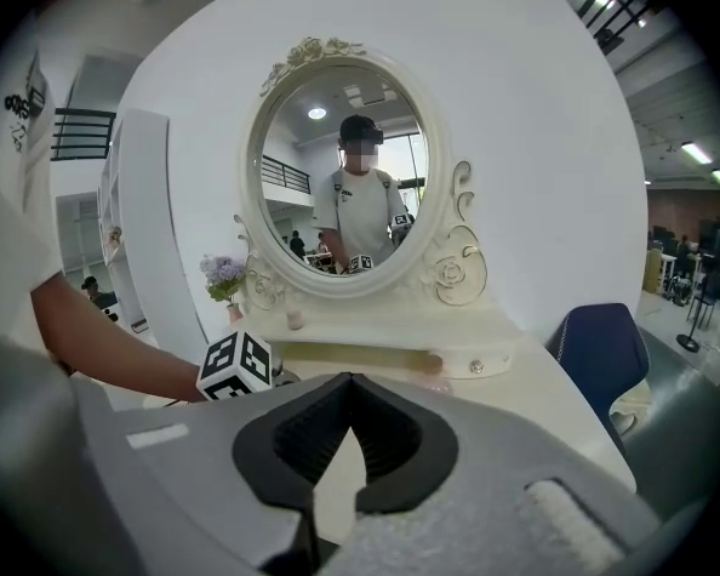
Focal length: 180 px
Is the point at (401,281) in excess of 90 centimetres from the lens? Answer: No.
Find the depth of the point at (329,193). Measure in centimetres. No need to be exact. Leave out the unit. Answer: 42
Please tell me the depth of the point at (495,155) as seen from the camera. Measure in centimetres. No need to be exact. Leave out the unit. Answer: 27
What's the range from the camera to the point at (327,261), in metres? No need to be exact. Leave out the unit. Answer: 0.47
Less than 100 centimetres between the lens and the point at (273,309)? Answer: Yes.
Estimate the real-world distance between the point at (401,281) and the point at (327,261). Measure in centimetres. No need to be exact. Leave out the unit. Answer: 19
